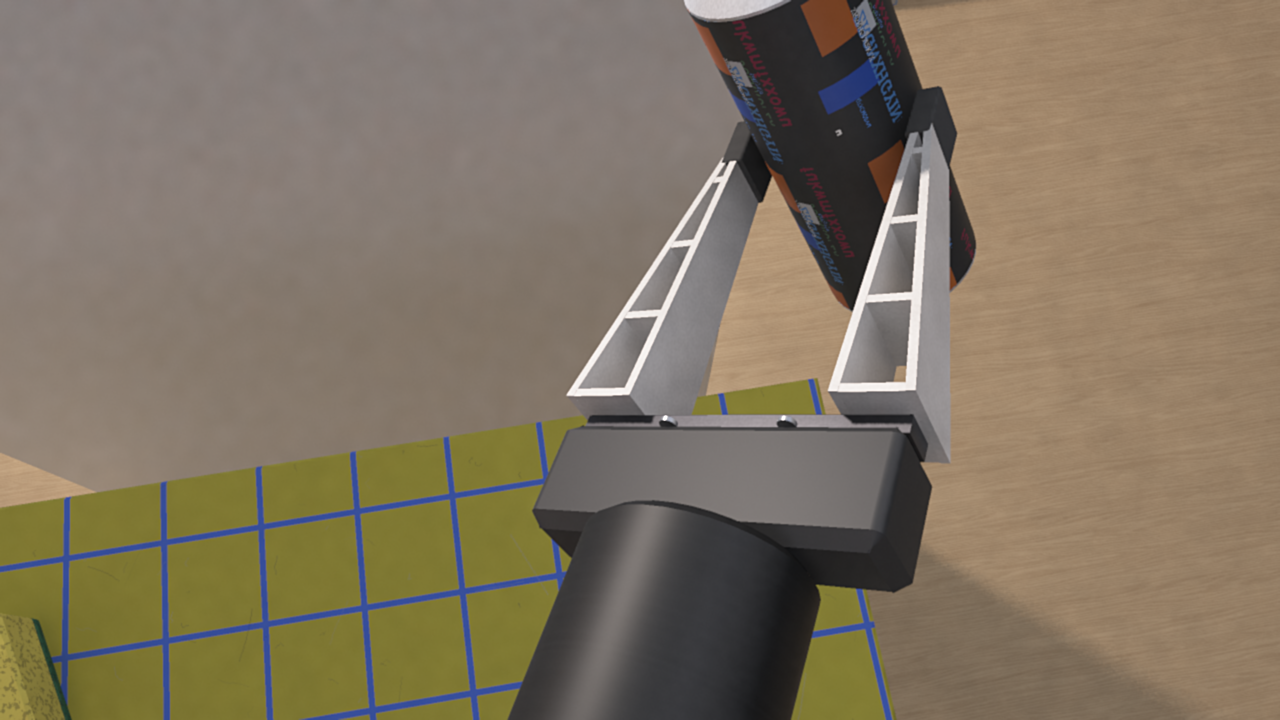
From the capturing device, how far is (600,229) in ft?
2.71

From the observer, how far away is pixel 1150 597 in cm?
137.0

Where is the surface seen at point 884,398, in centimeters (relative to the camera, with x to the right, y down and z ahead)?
(5.6, 0.9, 23.9)

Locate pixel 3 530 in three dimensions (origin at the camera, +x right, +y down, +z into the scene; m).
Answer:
(-0.359, 0.096, 0.584)

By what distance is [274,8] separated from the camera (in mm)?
529

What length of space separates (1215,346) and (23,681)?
1499mm

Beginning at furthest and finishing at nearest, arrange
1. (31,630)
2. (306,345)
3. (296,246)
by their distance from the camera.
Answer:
(306,345) → (296,246) → (31,630)

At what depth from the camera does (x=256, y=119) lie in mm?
615

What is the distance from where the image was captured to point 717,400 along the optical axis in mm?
609

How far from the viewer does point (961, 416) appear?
145.1 cm

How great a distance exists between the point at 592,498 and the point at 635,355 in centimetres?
5.8

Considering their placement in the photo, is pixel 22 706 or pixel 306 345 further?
pixel 306 345

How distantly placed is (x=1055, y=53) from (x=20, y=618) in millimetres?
1602

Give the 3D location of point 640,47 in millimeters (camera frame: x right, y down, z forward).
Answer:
(0, -184, 610)

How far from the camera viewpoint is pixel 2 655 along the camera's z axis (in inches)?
20.68

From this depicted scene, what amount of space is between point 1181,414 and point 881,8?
136.5 centimetres

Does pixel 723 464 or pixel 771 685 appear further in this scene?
pixel 723 464

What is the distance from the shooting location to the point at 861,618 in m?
0.57

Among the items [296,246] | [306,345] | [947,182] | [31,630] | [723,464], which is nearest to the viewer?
[723,464]

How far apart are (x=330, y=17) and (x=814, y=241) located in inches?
12.87

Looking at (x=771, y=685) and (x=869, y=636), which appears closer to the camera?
(x=771, y=685)

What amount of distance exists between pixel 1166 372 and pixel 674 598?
146.0 centimetres

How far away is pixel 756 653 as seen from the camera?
0.21 metres
